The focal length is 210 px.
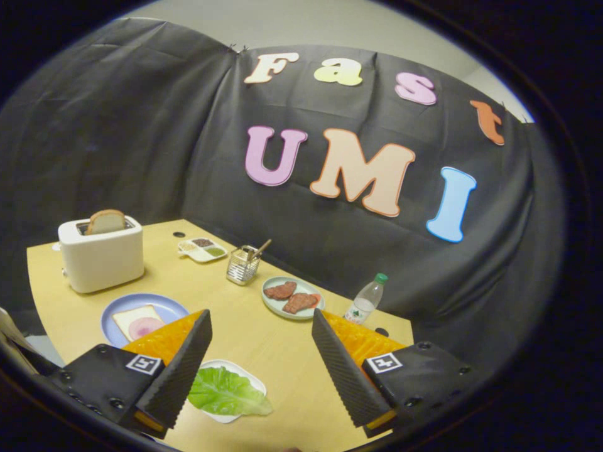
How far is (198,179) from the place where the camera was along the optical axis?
3.344 ft

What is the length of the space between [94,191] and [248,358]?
100.2 centimetres

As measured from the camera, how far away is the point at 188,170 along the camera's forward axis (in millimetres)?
1029

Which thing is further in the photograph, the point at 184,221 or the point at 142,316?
the point at 184,221

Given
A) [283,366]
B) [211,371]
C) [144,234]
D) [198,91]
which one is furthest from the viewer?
[198,91]

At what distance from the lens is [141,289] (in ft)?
1.304

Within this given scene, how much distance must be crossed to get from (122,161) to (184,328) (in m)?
1.060

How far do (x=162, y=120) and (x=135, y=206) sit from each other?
56.2 centimetres

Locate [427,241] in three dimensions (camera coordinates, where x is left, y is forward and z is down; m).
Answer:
(-0.477, 0.669, 0.059)

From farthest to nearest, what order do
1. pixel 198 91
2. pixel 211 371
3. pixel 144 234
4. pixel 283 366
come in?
pixel 198 91 > pixel 144 234 > pixel 283 366 > pixel 211 371

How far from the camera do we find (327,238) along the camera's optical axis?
82.9 cm

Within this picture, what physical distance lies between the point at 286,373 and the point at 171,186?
1142 millimetres

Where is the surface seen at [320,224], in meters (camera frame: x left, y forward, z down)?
(-0.076, 0.833, -0.008)

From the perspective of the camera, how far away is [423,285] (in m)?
0.679

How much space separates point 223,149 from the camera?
0.958m

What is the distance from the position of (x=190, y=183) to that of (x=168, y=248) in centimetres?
55.4

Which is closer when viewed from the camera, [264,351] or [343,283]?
[264,351]

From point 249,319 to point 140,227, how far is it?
39.4 cm

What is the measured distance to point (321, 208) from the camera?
0.820 m

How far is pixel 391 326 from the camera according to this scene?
0.581 meters

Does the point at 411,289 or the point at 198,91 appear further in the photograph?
the point at 198,91

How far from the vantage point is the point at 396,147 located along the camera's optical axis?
26.12 inches

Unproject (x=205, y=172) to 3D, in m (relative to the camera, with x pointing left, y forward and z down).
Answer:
(0.510, 1.002, -0.340)
